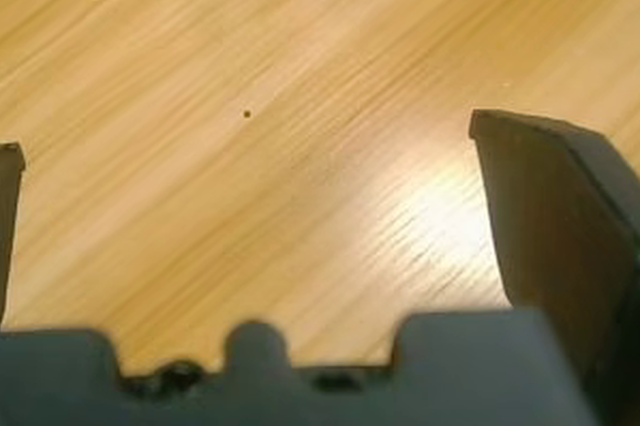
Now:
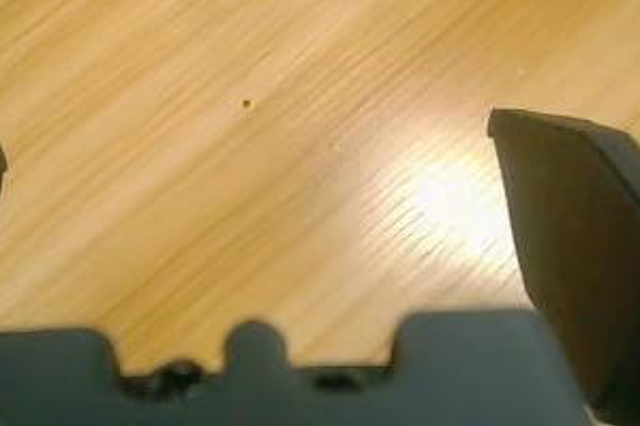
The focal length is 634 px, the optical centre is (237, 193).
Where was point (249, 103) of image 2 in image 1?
[249, 114]
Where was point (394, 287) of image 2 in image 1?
[388, 289]
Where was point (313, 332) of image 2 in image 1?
[310, 333]
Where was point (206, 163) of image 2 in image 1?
[209, 170]
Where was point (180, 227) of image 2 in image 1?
[184, 231]
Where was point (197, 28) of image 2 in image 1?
[201, 44]
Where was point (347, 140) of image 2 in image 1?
[343, 148]
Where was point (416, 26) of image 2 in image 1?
[407, 42]
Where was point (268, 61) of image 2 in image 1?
[268, 74]
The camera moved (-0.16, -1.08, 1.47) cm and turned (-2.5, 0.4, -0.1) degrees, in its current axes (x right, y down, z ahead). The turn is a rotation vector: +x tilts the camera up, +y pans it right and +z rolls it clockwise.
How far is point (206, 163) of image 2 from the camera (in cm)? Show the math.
Match in image 1: (209, 170)
Lens distortion: small
With the camera's turn undone = (209, 170) rotated by (2.5, -0.4, 0.1) degrees = (205, 142)
Parallax in y = 142 - 163 = -21 px
Pixels from centre = 142 - 193 = -51 px
Depth = (focal length * move down - pixels from centre * move ahead) / parallax = (634 * (-1.08) - (-51) * 1.47) / (-21) = (-684.72 - (-74.97)) / (-21) = -609.75 / (-21) = 29.0 cm
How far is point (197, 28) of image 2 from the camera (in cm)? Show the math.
Match in image 1: (201, 44)
Lens distortion: small
With the camera's turn undone = (201, 44) rotated by (2.5, -0.4, 0.1) degrees = (196, 14)
Parallax in y = 14 - 28 = -14 px
Pixels from centre = 14 - 193 = -179 px
Depth = (focal length * move down - pixels from centre * move ahead) / parallax = (634 * (-1.08) - (-179) * 1.47) / (-14) = (-684.72 - (-263.13)) / (-14) = -421.59 / (-14) = 30.1 cm
